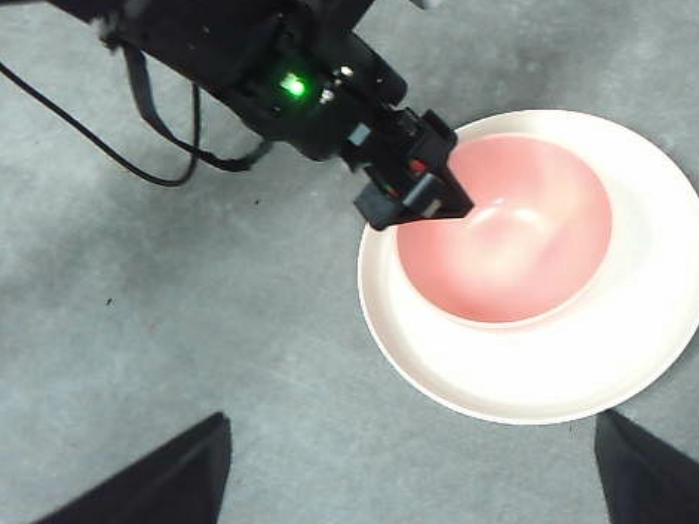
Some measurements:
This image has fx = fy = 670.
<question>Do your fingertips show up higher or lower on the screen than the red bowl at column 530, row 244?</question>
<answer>Lower</answer>
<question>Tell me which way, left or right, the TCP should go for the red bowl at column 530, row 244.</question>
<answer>Right</answer>
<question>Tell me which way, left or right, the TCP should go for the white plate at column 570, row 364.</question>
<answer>Right</answer>
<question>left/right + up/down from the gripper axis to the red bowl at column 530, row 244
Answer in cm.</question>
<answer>7.3 centimetres right, 6.2 centimetres down</answer>
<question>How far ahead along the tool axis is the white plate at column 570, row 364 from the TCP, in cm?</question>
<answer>22.7 centimetres</answer>
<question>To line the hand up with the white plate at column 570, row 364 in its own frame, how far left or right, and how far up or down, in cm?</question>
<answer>8.8 centimetres right, 11.2 centimetres down</answer>
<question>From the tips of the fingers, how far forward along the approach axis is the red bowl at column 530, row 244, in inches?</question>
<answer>11.4 inches</answer>
